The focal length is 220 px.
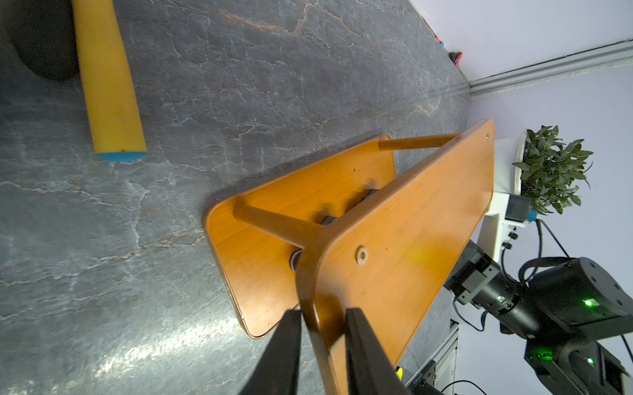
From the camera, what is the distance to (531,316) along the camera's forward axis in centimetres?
26.9

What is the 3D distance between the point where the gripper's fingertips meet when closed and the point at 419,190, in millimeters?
90

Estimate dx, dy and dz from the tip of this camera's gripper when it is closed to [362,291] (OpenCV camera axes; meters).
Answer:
(0.020, -0.009, 0.008)

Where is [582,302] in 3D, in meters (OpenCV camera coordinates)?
(0.271, 0.104, 0.227)

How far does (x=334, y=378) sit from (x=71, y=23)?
21.7cm

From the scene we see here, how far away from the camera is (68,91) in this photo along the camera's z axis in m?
0.13

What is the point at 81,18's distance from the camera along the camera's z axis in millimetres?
124

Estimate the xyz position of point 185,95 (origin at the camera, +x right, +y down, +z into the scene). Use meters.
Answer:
(-0.104, -0.073, 0.173)

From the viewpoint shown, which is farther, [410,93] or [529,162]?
[529,162]

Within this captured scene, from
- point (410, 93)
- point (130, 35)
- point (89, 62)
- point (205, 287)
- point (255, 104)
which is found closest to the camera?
point (89, 62)

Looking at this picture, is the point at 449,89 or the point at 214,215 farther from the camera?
the point at 449,89

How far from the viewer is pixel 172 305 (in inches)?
6.91

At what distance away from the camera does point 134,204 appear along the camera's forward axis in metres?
0.16

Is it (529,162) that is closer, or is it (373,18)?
(373,18)

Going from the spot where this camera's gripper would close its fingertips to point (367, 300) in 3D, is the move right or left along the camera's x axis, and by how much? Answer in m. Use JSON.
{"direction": "right", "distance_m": 0.023}

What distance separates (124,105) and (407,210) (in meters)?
0.18

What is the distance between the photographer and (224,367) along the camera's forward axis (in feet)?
0.68

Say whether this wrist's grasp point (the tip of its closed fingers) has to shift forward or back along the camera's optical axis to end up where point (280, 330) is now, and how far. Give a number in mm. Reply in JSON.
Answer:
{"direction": "back", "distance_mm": 17}

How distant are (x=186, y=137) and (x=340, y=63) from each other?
207 millimetres

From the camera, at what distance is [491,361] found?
26.25 inches

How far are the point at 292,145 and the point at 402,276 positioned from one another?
16.6cm

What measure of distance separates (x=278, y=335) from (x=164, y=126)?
16.3 cm

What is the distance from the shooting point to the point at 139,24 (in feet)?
0.50

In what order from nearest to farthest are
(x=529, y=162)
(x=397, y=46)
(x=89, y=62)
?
1. (x=89, y=62)
2. (x=397, y=46)
3. (x=529, y=162)

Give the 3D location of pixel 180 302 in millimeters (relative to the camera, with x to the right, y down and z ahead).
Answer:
(-112, 82, 179)

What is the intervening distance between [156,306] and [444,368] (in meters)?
0.80

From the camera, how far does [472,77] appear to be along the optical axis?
677mm
